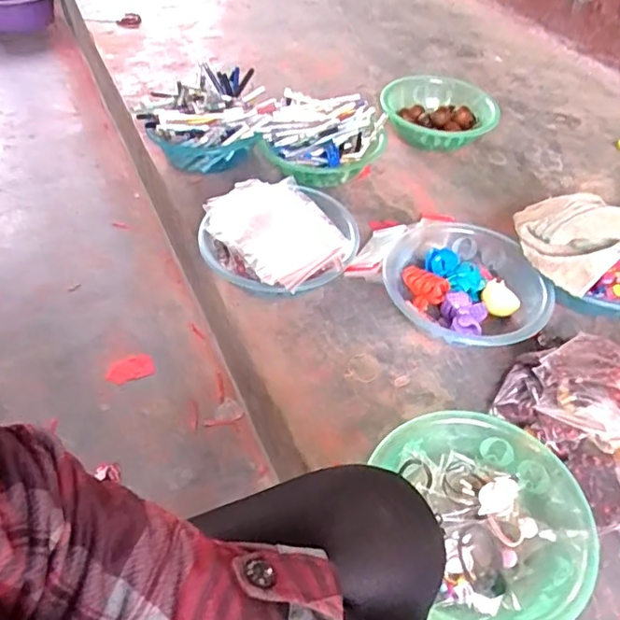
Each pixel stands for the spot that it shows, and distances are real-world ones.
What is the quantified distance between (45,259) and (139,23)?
666mm

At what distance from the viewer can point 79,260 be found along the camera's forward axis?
118.0 cm

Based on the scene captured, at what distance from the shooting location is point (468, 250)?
0.891 meters

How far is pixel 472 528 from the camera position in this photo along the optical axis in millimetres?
613

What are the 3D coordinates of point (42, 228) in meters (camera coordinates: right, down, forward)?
(-0.572, -0.175, 1.221)

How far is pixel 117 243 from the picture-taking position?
1206 mm

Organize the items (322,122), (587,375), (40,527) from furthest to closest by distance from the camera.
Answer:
(322,122) → (587,375) → (40,527)

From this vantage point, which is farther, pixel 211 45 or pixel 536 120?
pixel 211 45

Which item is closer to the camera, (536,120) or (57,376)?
(57,376)

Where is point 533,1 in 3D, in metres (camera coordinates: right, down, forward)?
(0.614, -0.848, 1.570)

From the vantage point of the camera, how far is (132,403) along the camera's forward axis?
37.62 inches

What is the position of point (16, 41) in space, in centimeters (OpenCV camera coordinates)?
(-91.6, -83.7, 178.2)

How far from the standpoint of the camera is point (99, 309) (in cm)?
108.6

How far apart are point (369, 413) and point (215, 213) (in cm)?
37.4

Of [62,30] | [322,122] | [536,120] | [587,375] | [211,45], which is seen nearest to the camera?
[587,375]

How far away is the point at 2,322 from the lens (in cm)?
105.7

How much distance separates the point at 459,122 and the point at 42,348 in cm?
90.2

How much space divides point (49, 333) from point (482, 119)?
36.11 inches

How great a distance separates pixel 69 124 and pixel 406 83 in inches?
35.63

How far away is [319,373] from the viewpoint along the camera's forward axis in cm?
77.8

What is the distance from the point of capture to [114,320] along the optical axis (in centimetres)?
107.3

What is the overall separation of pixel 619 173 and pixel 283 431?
0.857 metres

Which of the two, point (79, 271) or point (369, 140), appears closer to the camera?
point (369, 140)
